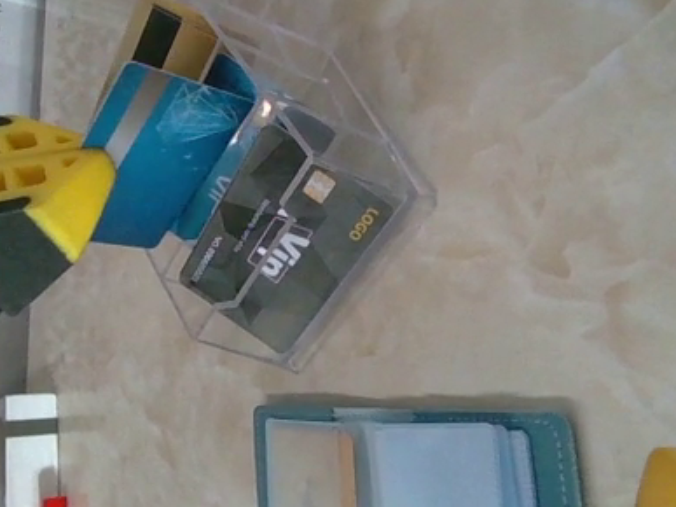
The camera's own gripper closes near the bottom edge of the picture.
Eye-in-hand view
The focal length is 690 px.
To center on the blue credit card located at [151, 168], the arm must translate left.
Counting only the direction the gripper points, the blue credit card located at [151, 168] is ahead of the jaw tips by 6.9 in.
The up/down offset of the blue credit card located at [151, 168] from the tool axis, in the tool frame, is 0.9 in down.
